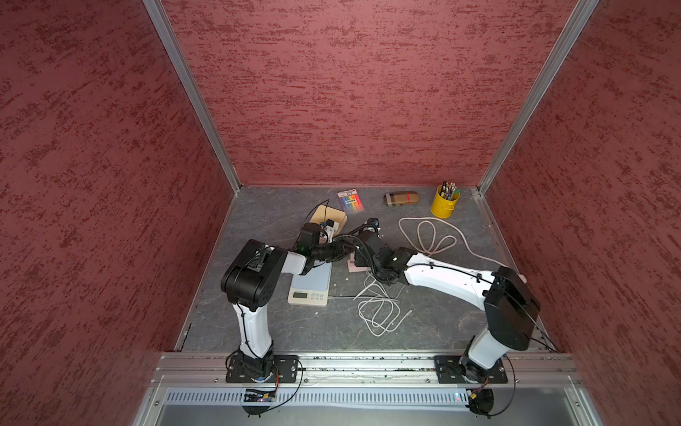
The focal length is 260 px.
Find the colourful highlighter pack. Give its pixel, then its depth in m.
(350, 202), 1.156 m
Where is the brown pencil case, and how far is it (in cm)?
(400, 198), 115.8 cm
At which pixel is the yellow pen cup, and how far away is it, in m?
(440, 207), 1.070 m
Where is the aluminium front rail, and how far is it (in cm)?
(314, 369), 76.7 cm
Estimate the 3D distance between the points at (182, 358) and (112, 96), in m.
0.744
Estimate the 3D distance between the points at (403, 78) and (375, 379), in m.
0.950
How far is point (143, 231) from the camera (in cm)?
69.9
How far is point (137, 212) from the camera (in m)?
0.681
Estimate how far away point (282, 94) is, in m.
0.918
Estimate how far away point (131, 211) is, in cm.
66.2
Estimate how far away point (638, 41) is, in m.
0.602
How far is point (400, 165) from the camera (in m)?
1.165
